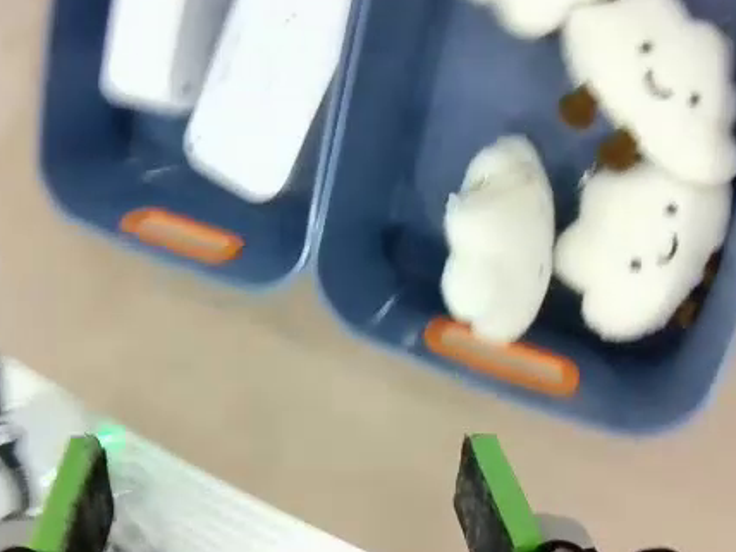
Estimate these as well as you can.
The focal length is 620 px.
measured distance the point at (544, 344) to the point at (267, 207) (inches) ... 7.7
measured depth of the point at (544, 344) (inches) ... 12.8
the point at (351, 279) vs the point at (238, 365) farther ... point at (238, 365)
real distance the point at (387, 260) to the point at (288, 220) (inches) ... 2.8
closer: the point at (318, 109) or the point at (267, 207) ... point at (318, 109)
